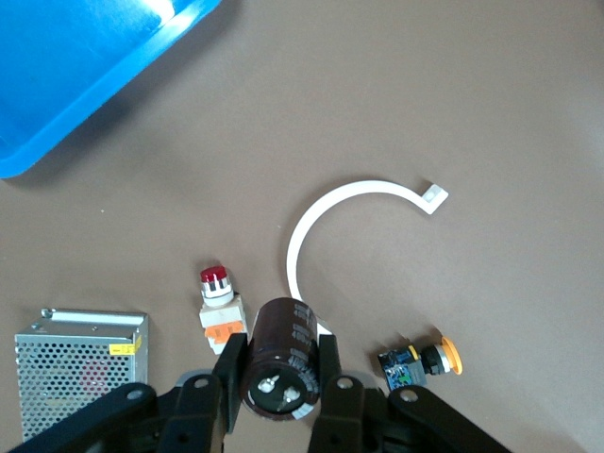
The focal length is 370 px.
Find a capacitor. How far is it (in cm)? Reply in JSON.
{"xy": [280, 357], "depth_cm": 13.4}
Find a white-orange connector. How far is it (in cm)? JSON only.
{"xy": [218, 310], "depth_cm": 33.3}
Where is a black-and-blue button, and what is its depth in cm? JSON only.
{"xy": [421, 359], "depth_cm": 38.4}
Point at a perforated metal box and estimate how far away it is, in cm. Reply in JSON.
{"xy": [80, 362], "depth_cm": 32.3}
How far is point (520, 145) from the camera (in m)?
0.359
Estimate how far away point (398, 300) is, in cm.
38.2
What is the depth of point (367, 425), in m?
0.107
